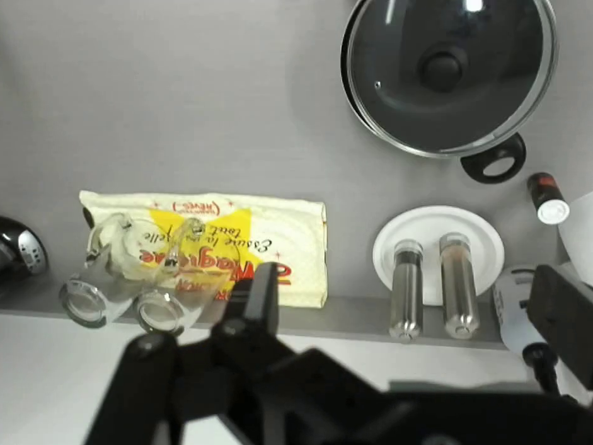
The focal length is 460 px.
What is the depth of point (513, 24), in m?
0.53
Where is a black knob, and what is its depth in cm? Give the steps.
Location: (442, 68)
Opposite edges: (422, 61), (459, 80)
Apparent span = √((459 - 422)² + (80 - 61)²) = 42 px
Real span ≈ 4.9 cm
Distance = focal length × real span / apparent span = 460 × 4.9 / 42 = 53.7 cm
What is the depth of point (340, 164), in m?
0.80
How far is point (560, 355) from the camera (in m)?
0.14
